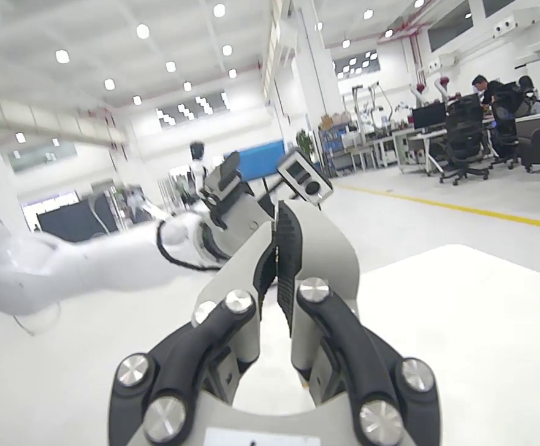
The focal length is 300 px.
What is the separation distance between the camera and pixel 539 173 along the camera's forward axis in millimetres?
3232

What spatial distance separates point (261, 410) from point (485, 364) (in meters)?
0.261

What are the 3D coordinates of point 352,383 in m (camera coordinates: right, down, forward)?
(0.019, 0.036, 0.066)

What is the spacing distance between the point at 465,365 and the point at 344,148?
5934 mm

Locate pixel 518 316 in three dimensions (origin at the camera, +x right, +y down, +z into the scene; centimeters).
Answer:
(31.9, 11.9, 36.8)

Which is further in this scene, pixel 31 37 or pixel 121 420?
pixel 31 37

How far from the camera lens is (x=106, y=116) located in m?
6.131

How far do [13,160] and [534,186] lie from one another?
27.165 feet

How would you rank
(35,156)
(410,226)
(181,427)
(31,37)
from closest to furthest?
(181,427) < (410,226) < (31,37) < (35,156)

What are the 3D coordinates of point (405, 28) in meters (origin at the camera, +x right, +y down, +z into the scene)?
(2.927, -4.174, 6.155)

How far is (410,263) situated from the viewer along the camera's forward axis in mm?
599

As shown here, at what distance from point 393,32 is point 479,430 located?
7760 millimetres

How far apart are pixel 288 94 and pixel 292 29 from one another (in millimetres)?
1671

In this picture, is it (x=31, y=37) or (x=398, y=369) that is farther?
(x=31, y=37)

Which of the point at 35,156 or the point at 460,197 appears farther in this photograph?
the point at 35,156

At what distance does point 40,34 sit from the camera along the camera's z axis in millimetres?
3643

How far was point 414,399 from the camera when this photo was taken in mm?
64

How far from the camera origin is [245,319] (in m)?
0.081

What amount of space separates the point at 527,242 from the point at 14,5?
5.546m

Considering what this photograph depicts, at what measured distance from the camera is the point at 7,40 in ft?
11.564

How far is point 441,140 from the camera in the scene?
161.03 inches

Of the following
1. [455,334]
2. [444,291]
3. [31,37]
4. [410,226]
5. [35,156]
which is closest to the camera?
[455,334]

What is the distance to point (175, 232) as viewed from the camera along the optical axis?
324 mm
